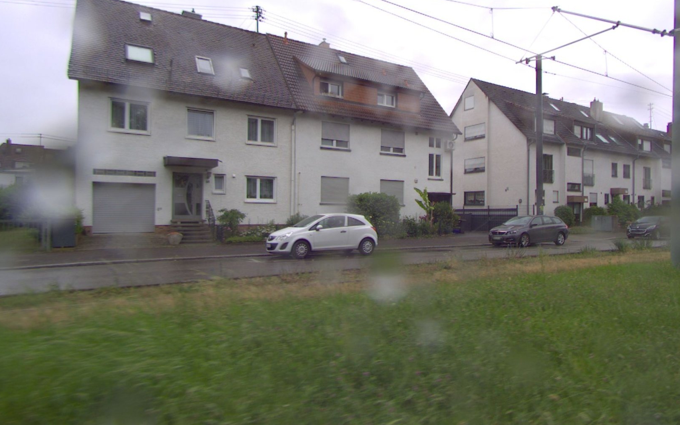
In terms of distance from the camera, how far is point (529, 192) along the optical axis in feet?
101

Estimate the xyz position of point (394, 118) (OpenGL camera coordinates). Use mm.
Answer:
(3284, 5362, -24379)

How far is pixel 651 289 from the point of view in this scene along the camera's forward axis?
5.83 m

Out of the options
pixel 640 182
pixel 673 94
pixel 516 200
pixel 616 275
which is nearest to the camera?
pixel 616 275

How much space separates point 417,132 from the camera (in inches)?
1009

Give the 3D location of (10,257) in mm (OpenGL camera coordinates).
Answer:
(-9389, -1221, -12397)

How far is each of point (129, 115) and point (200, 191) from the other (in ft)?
14.1

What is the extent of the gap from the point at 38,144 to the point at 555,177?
88850 millimetres

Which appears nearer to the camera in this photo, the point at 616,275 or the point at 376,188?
the point at 616,275

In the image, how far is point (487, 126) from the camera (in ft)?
111

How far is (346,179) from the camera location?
76.5ft

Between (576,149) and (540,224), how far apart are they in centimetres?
1825

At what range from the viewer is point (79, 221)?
17408mm

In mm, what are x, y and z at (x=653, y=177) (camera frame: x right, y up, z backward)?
(31395, 3380, -39587)

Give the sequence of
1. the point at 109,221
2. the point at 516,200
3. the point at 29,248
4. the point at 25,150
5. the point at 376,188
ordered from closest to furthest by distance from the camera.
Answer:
1. the point at 29,248
2. the point at 109,221
3. the point at 376,188
4. the point at 516,200
5. the point at 25,150

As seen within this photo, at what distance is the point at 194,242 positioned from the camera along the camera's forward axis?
53.5 feet

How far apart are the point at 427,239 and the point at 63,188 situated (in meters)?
18.0

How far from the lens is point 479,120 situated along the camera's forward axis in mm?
34322

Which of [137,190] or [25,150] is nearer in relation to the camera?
[137,190]

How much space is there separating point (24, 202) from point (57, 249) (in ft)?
11.4

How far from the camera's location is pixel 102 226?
18.1m

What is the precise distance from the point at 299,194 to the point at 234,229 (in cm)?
399

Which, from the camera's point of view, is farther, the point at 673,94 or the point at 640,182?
the point at 640,182
